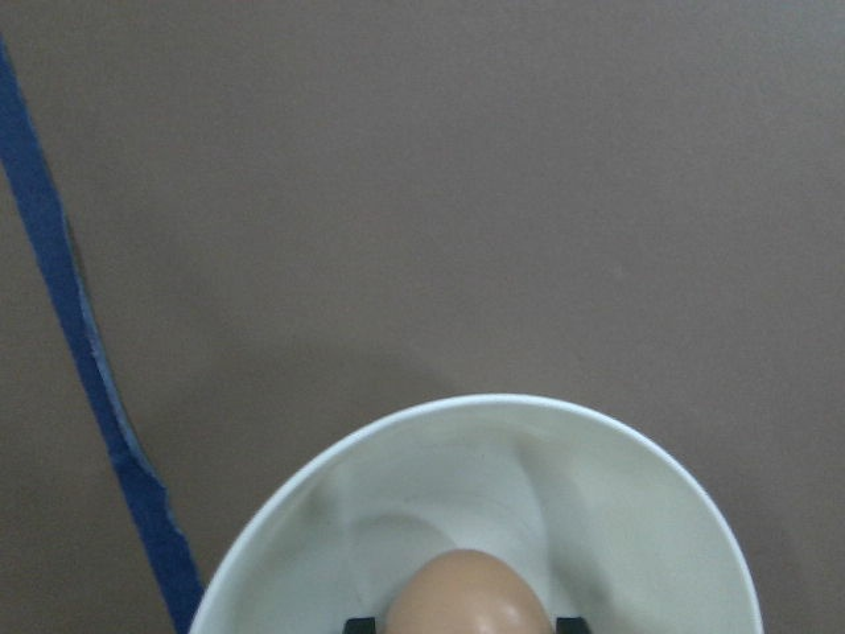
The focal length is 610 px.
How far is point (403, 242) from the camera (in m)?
0.168
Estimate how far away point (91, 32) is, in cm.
15.5
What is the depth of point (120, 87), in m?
0.156
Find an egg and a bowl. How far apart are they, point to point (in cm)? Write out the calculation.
Egg: at (469, 597), depth ≈ 14.9 cm
Bowl: at (634, 528), depth ≈ 15.6 cm
Difference in the image plane ≈ 4.5 cm
Depth difference = 15.6 - 14.9 = 0.7 cm
Total distance = sqrt(difference in the image plane^2 + depth difference^2) = sqrt(4.5^2 + 0.7^2) = 4.6 cm
